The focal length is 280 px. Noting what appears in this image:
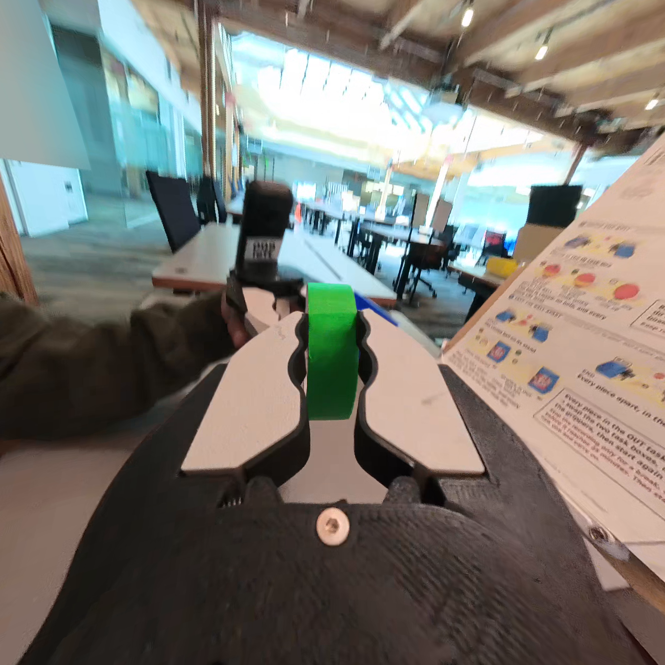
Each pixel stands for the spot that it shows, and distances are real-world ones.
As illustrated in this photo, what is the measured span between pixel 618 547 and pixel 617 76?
7065 millimetres

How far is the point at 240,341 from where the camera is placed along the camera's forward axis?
10.93 inches

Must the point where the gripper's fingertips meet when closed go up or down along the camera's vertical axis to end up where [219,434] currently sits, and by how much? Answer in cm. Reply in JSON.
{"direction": "down", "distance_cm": 3.4}

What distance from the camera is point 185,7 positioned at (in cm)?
367.9

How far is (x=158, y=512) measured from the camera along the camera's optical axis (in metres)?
0.055

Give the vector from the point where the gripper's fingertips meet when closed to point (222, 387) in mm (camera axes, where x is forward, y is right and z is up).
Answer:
(-60, -34, -25)

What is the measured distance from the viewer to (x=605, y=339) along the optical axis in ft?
0.970

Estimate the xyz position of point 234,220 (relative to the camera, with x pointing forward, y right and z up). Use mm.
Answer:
(3187, -1118, 1276)

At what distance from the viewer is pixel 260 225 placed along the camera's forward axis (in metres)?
0.273

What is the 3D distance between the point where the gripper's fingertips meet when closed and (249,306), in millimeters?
112

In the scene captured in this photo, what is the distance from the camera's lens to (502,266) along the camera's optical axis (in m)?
2.111

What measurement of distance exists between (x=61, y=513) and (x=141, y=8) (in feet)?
22.904

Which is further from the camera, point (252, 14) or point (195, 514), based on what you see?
point (252, 14)

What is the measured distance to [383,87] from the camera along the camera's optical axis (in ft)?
16.396

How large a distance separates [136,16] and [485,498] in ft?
23.412

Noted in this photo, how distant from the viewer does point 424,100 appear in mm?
4884

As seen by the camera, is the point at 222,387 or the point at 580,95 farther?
the point at 580,95

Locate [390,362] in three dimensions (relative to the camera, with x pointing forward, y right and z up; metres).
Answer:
(0.095, 0.020, -0.010)

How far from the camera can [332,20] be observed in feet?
13.132

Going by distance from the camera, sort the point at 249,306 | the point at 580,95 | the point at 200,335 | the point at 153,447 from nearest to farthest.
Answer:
the point at 153,447, the point at 249,306, the point at 200,335, the point at 580,95

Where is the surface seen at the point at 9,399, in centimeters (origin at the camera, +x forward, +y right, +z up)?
(29.3, -33.9, -7.0)

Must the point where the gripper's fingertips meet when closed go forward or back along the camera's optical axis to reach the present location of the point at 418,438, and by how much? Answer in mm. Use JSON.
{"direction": "back", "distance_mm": 75}

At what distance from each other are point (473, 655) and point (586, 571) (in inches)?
1.07

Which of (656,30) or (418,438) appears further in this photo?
(656,30)

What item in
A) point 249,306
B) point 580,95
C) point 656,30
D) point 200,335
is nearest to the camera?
point 249,306

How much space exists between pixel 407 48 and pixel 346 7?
1.016 meters

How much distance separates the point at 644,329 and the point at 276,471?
1.262ft
